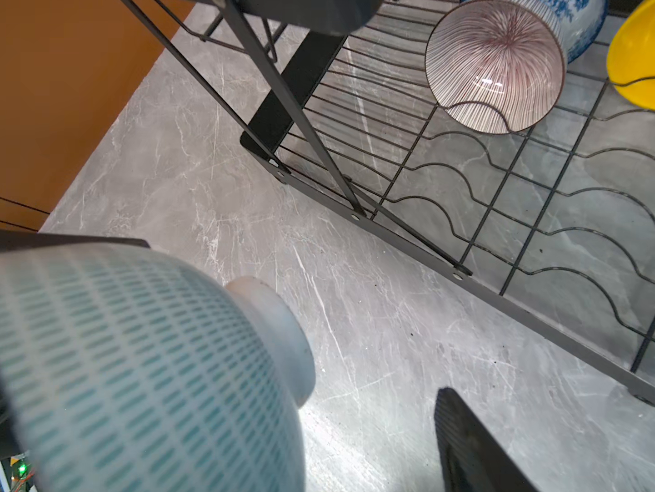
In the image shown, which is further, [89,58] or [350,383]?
[89,58]

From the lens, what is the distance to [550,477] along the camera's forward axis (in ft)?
0.727

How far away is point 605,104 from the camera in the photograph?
260 millimetres

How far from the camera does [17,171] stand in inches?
20.16

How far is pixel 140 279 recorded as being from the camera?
0.069 metres

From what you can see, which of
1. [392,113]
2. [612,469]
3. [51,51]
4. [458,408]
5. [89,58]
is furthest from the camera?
[89,58]

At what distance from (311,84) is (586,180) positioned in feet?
0.978

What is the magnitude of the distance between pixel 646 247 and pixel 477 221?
4.89 inches

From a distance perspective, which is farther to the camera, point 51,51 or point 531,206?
point 51,51

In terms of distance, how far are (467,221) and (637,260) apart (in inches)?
5.07

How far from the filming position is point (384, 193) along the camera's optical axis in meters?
0.323

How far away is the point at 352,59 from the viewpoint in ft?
1.261

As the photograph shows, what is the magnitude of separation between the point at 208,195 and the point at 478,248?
337mm

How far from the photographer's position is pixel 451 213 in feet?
0.954

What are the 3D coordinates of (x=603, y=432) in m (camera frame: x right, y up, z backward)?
(0.199, -0.125, -0.216)

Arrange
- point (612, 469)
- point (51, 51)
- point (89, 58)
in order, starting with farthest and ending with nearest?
point (89, 58), point (51, 51), point (612, 469)

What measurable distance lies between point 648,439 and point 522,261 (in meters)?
0.135

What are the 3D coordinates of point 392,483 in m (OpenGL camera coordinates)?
(0.054, -0.181, -0.259)

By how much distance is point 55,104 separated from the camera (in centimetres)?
50.8

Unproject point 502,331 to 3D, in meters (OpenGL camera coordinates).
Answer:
(0.148, -0.067, -0.253)

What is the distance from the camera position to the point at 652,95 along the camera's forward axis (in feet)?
0.774

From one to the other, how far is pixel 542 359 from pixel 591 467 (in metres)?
0.069

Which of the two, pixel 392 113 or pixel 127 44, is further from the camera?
pixel 127 44
